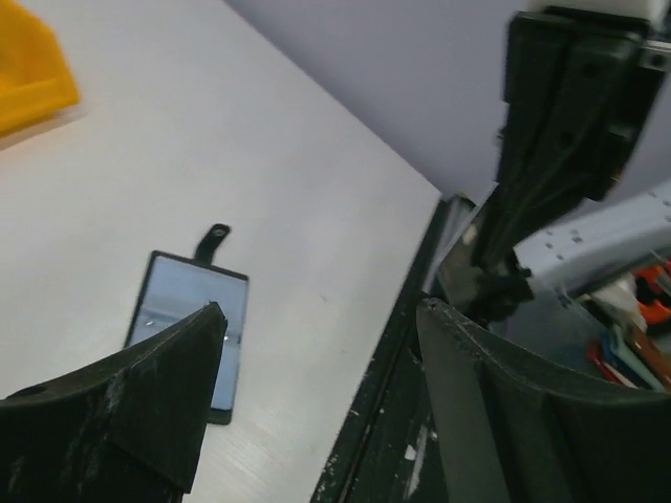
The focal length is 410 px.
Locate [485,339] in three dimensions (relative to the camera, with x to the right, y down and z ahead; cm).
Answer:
(3.7, 2.0, 10.1)

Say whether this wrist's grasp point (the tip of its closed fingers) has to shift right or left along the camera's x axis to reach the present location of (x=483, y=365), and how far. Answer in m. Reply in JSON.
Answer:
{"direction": "right", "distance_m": 0.037}

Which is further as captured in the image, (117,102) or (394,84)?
(394,84)

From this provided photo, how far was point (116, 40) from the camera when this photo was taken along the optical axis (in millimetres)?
538

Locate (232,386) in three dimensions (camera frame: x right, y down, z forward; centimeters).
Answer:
(-9.9, 12.1, 38.2)

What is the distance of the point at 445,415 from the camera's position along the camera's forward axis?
11.2 cm

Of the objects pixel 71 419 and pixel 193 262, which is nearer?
pixel 71 419

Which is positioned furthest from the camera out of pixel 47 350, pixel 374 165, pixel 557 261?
pixel 374 165

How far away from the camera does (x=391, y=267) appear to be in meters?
0.598

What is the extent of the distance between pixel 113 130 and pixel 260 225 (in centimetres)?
19.7

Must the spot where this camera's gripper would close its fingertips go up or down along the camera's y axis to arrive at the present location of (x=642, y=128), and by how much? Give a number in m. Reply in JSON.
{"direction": "up", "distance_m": 0.084}

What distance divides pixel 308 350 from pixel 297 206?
0.202 m

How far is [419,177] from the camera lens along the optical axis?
2.538 feet

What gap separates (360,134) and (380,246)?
24.3 cm

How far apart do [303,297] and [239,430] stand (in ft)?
0.546

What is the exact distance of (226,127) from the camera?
0.565 metres

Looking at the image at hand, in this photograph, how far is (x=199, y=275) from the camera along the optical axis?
424 millimetres

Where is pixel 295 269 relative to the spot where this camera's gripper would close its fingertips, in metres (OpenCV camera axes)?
(-0.046, -0.003, 0.352)

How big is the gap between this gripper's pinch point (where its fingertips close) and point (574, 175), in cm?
17.2

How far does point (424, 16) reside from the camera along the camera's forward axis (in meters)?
0.653

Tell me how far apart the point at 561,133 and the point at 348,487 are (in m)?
0.363

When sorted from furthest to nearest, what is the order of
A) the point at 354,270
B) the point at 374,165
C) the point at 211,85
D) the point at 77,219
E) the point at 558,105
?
the point at 374,165
the point at 211,85
the point at 354,270
the point at 77,219
the point at 558,105

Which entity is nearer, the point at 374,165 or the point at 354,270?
the point at 354,270

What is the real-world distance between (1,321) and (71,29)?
0.388m

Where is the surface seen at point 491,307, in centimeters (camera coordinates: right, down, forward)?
(18.6, 6.2, 49.9)

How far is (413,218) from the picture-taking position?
0.694 meters

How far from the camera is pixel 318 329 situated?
47.4cm
